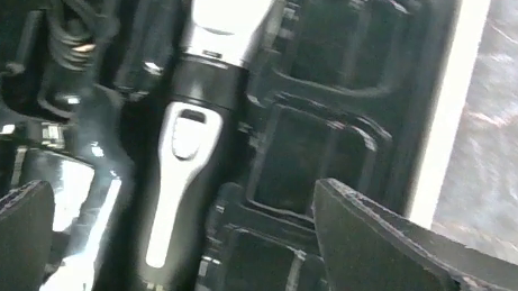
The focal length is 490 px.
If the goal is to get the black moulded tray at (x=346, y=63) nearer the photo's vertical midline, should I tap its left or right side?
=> Right
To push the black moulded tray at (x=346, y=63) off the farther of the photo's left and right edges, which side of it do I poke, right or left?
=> Right
